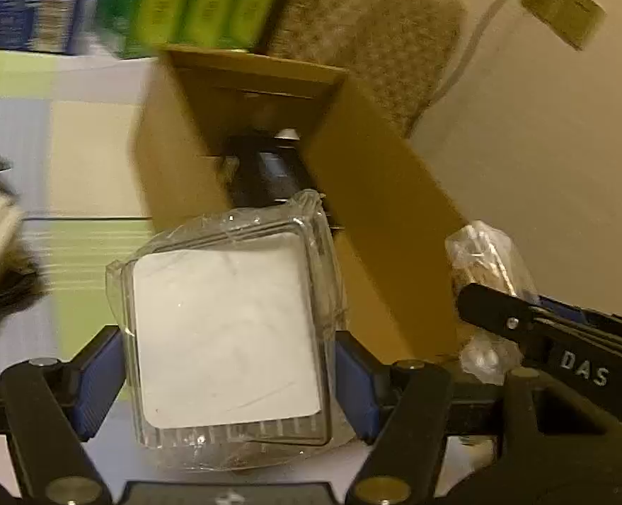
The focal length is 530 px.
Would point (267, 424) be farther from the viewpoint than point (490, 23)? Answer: No
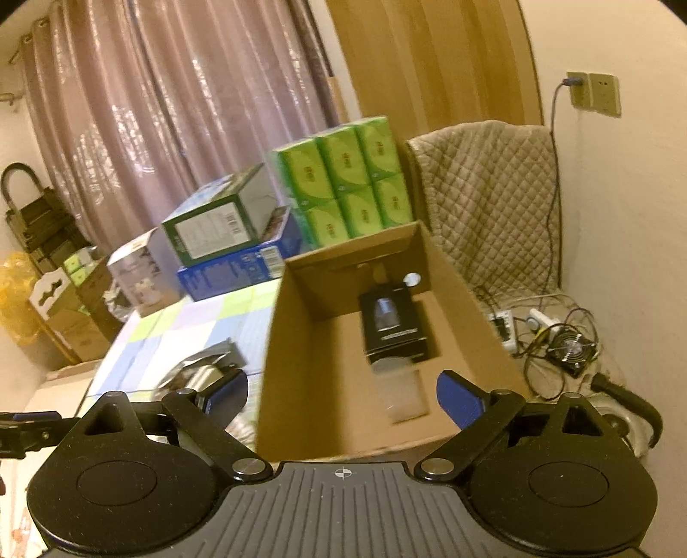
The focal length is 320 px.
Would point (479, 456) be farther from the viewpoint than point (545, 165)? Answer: No
